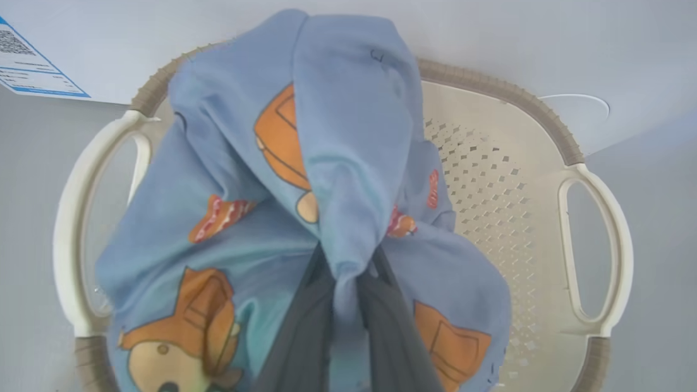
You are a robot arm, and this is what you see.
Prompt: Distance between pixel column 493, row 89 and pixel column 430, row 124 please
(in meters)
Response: They're about 0.059 m apart.

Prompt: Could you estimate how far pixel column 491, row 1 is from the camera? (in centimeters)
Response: About 15.8 cm from the camera.

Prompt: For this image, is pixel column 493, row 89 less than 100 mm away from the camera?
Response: No

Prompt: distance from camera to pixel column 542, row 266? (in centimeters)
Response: It's roughly 23.2 cm from the lens.

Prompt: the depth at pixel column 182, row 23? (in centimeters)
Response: Its depth is about 18.4 cm.

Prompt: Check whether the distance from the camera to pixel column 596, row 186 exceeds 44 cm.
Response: No

